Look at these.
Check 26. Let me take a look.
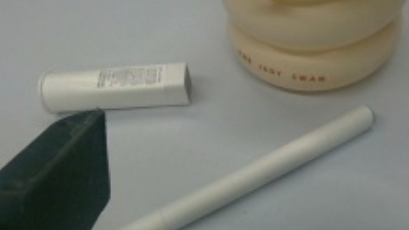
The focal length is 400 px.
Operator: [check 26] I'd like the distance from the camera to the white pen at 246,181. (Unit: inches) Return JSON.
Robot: {"result_in": 7.6}
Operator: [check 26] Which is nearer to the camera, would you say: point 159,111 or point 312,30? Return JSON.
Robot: {"result": "point 312,30"}
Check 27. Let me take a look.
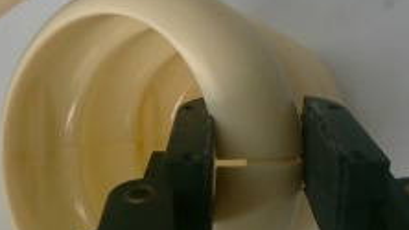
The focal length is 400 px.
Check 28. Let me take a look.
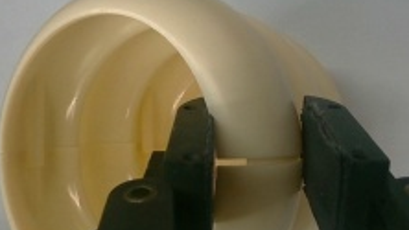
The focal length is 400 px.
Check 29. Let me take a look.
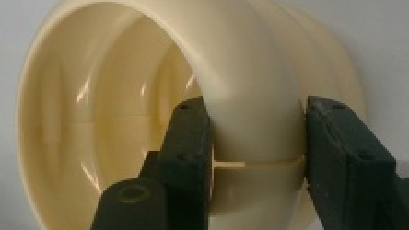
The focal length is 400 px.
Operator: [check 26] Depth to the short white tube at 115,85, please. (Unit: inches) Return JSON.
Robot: {"result_in": 9.3}
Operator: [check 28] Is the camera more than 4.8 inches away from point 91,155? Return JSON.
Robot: {"result": true}
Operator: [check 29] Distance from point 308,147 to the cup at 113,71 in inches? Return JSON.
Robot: {"result_in": 3.7}
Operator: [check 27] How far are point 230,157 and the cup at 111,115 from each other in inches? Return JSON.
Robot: {"result_in": 4.2}
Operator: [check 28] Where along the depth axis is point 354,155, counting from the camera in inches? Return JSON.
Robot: {"result_in": 3.0}
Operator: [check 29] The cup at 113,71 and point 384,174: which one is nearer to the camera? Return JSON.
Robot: {"result": "point 384,174"}
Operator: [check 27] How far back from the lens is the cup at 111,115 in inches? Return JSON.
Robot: {"result_in": 7.4}
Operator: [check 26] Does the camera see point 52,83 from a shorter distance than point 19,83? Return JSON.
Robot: {"result": true}
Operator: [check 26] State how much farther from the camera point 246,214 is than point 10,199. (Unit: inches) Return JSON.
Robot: {"result_in": 5.1}
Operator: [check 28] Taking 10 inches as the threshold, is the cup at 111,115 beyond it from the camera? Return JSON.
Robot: {"result": false}
